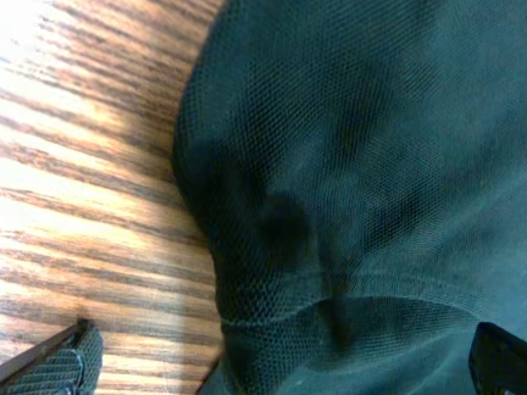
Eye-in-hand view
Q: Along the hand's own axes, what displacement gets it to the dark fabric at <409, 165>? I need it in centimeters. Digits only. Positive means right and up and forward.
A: [3.2, 3.6, 2.6]
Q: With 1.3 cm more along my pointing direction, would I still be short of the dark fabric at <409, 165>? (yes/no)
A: Yes.
